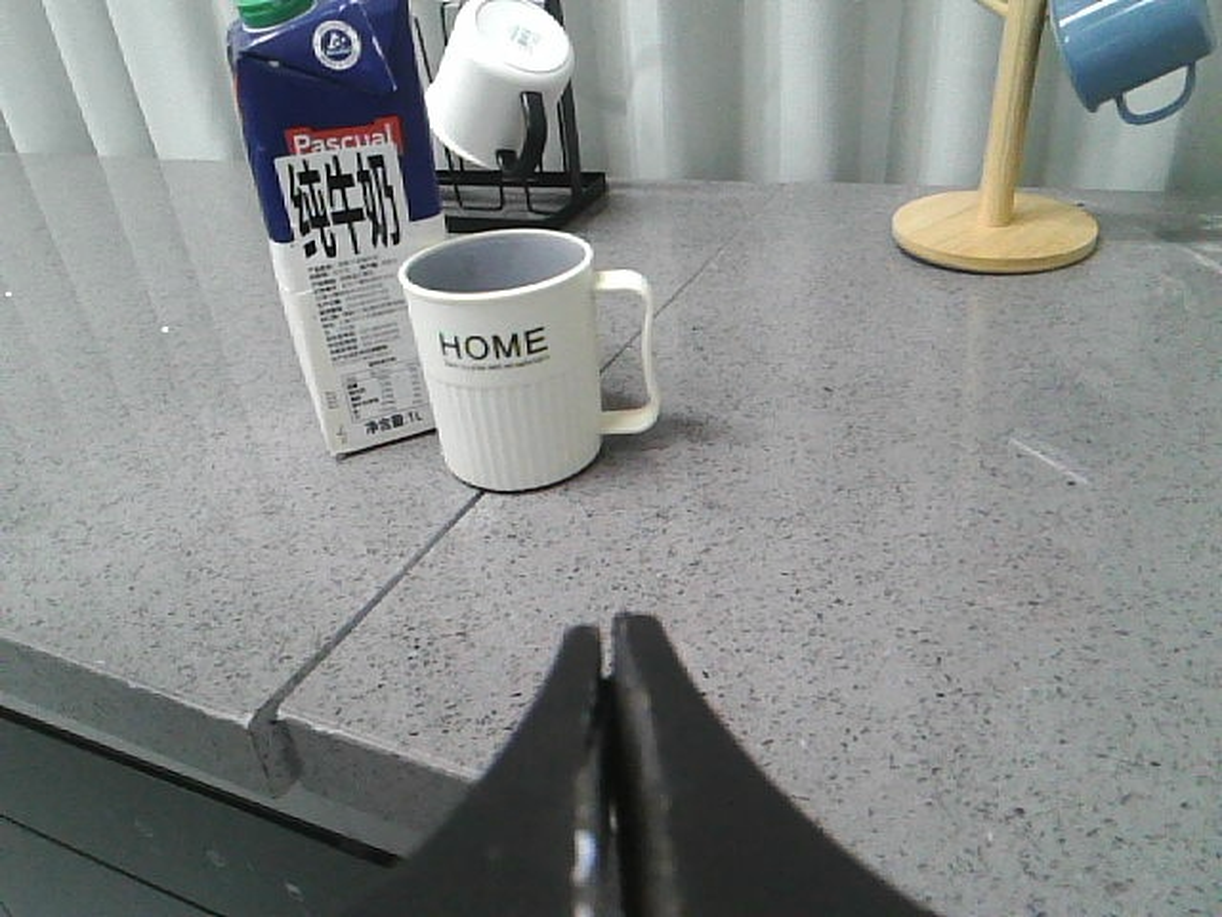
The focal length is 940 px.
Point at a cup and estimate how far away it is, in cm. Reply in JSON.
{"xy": [499, 300], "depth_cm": 36.9}
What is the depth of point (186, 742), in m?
0.336
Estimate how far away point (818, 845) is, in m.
0.069
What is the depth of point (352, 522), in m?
0.413
